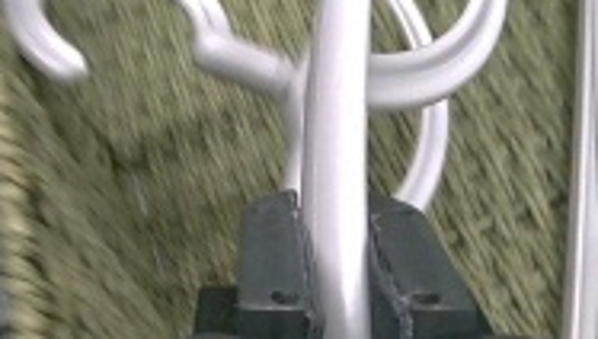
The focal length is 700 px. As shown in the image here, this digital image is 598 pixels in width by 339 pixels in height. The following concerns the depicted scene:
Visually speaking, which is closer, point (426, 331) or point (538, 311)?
point (426, 331)

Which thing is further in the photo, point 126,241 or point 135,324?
point 126,241

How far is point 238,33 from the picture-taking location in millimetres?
290

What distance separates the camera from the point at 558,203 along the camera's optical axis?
23.6 centimetres

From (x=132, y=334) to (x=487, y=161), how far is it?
0.455 feet

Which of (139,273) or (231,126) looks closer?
(139,273)

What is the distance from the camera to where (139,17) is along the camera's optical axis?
30.1 cm

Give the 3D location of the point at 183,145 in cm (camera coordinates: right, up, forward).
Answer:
(-4.4, 0.9, 26.5)

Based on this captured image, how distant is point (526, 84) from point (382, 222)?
0.588 ft

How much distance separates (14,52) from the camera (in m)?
0.162

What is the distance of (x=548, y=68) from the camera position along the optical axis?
26.3 centimetres

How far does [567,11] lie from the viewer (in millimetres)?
275

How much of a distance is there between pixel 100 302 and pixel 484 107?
16.2 centimetres

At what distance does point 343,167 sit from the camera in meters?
0.101

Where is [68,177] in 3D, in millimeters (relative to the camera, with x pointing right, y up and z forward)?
(-57, -2, 167)

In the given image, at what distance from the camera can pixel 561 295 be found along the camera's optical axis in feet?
0.720

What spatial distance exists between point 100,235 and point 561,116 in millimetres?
165

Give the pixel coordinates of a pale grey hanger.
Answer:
[340, 68]
